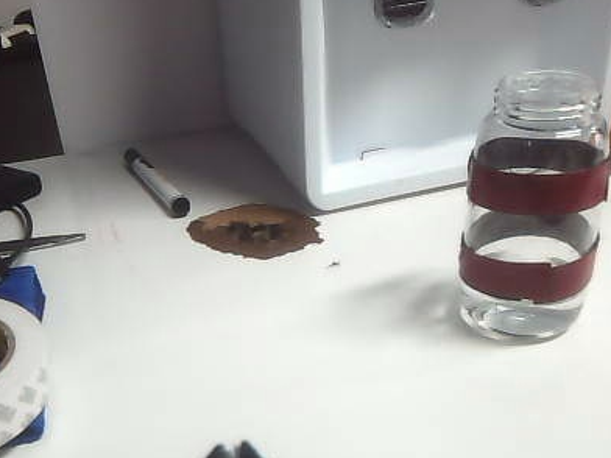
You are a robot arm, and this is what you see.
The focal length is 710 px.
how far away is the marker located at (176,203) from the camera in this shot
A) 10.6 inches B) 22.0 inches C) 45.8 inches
B

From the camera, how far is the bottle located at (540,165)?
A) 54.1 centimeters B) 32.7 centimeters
B

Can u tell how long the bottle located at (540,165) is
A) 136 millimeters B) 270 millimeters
A

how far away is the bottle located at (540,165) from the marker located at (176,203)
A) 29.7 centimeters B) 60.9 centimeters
A

